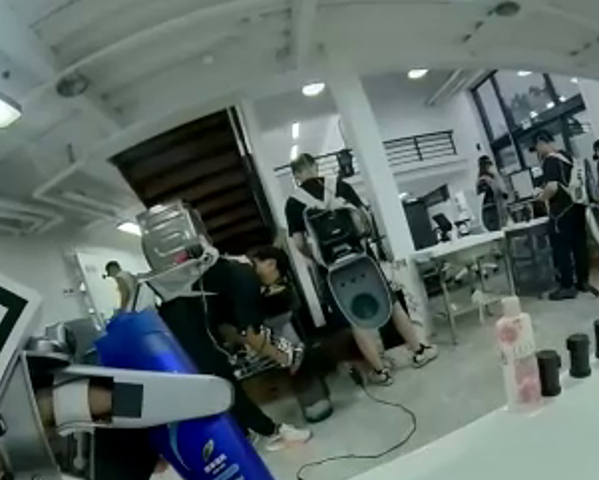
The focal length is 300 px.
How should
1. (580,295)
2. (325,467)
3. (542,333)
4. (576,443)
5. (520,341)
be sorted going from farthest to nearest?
(580,295) > (542,333) > (325,467) > (520,341) > (576,443)

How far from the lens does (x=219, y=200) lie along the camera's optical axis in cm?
371.9

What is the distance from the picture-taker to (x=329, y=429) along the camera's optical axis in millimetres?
1518

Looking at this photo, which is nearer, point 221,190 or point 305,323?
point 305,323

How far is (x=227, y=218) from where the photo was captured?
385.9 cm

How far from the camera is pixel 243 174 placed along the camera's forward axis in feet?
11.861

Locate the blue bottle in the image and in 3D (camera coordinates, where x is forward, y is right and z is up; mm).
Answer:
[196, 425], at (165, -71, -113)

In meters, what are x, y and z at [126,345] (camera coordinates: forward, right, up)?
(0.182, -0.117, -0.062)

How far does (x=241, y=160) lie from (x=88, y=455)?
3546 millimetres

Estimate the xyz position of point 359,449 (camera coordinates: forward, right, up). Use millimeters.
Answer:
(1222, 282, -1020)

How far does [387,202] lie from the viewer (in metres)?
2.608

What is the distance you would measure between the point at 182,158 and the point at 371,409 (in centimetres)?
307.7

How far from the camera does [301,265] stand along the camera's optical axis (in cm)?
283.4

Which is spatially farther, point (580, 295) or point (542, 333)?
point (580, 295)

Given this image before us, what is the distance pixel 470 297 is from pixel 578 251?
1230 millimetres

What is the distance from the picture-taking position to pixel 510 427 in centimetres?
36.2

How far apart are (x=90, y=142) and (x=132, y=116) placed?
44.7 centimetres

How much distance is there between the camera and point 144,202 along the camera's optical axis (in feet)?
11.295
